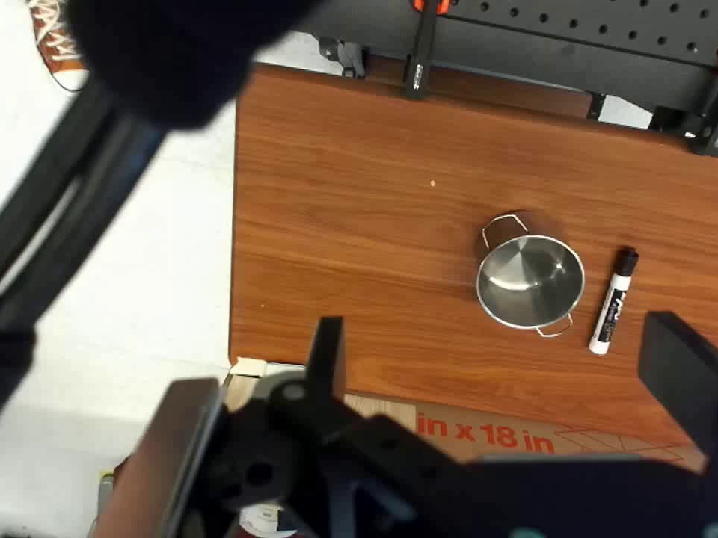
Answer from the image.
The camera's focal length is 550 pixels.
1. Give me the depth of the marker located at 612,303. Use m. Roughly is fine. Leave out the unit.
0.55
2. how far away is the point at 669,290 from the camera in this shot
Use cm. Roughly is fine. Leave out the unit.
54
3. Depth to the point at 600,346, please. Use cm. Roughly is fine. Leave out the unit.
58
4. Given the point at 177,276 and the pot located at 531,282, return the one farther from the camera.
point at 177,276
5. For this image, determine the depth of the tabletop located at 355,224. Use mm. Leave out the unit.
557
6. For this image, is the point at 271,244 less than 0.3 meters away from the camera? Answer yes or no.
No.
